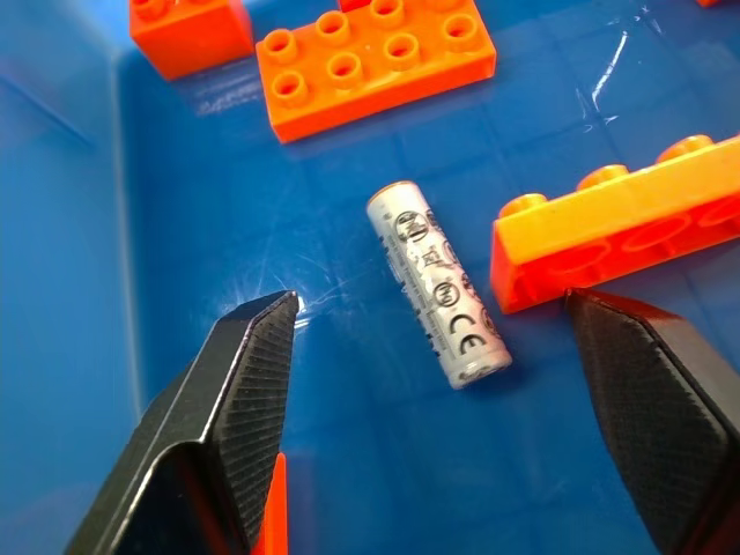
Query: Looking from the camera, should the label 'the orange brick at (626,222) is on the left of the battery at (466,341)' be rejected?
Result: yes
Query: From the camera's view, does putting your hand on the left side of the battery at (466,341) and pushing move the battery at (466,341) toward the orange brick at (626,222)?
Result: yes
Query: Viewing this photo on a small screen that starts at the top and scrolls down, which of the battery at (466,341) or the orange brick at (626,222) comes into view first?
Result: the orange brick
